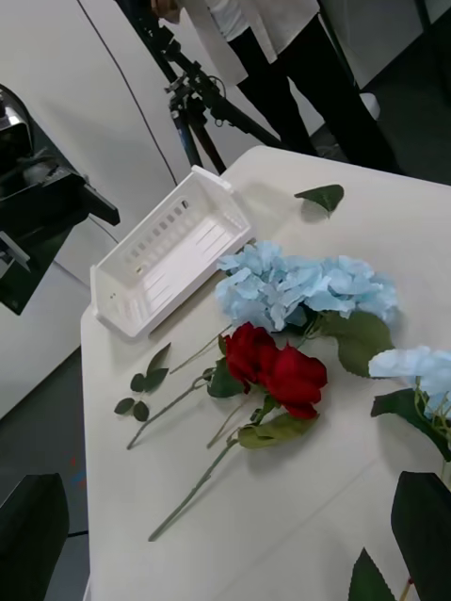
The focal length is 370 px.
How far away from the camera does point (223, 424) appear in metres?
0.51

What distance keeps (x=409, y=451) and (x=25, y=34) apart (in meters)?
2.37

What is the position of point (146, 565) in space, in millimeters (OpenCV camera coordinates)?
(-97, 327, 448)

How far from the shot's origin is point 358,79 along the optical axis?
2.40 m

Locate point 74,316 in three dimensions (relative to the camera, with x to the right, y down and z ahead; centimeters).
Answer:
(-107.4, 11.0, 262.1)

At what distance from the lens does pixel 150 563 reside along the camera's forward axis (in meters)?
0.45

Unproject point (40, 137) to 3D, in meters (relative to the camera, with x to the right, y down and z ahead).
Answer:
(-1.005, -0.887, 1.979)

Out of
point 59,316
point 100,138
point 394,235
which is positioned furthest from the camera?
point 59,316

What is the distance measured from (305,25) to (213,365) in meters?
1.33

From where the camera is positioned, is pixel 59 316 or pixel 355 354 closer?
pixel 355 354

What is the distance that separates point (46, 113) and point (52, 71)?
0.21 m

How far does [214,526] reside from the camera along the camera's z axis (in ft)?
1.40

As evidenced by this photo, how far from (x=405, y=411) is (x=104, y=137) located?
2282 mm

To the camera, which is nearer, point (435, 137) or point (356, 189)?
point (356, 189)

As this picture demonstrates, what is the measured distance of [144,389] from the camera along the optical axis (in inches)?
26.35

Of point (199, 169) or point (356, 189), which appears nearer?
point (356, 189)

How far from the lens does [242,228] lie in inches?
30.22

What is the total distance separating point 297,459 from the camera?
412 mm

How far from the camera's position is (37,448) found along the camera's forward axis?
2.29m

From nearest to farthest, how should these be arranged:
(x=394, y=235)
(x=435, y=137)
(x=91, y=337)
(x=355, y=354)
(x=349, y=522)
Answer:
(x=349, y=522) < (x=355, y=354) < (x=394, y=235) < (x=91, y=337) < (x=435, y=137)

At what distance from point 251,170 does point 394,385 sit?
0.72 metres

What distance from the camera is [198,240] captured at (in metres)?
0.89

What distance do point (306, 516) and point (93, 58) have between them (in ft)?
7.64
